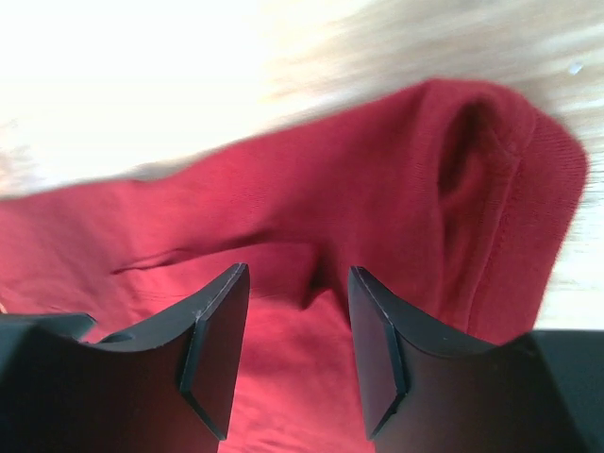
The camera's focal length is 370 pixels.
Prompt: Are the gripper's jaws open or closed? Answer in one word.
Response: Open

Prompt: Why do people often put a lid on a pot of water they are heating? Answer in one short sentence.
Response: The lid keeps heat in, so the water boils sooner.

Prompt: For the log: distance between pixel (294, 332) and pixel (81, 168)? Give it in mm. Return JSON.
Response: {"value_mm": 190}

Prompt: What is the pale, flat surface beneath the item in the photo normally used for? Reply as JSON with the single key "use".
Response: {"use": "supporting things placed on it"}

Prompt: How far does pixel (219, 26) lie from the point of view of this shot? Give it in mm. Return JSON.
Response: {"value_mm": 149}

Prompt: How far away does the spot near (491, 179) sit from the point where this was shot? Give it in mm. Return JSON.
Response: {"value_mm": 109}

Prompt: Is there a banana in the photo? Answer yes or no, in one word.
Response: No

Prompt: need distance the spot near (491, 179) to pixel (529, 259)
Give it in mm. Return JSON.
Response: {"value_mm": 29}

